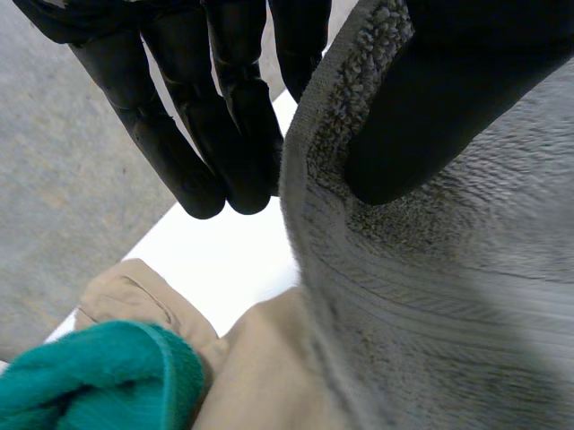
What's the depth to the point at 113,170 (mm)?
Answer:
Around 577 mm.
Quick one: depth of the point at 192,252 (mm)?
Answer:
The camera is 500 mm from the point at 192,252.
Q: distance between the point at 43,277 and the point at 113,170 (mm)?
Answer:
That's roughly 209 mm.
Which is further off, the point at 139,244 or the point at 233,254?
Answer:
The point at 139,244, by depth.
